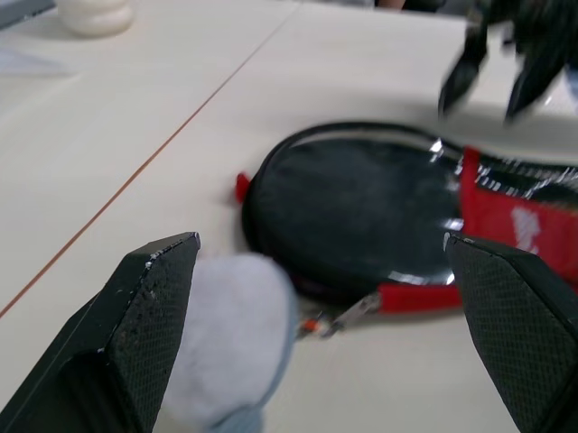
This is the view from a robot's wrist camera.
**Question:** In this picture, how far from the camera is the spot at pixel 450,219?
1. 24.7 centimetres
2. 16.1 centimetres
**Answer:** 1

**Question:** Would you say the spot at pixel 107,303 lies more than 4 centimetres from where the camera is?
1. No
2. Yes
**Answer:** 2

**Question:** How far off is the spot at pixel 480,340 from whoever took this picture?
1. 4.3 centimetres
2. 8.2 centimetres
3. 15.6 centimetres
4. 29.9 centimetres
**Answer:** 2

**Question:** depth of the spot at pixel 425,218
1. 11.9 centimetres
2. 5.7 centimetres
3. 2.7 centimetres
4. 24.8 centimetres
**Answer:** 4

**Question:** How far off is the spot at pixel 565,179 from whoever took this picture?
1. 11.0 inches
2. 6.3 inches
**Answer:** 1

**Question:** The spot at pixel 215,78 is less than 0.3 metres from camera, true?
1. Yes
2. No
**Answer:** 2

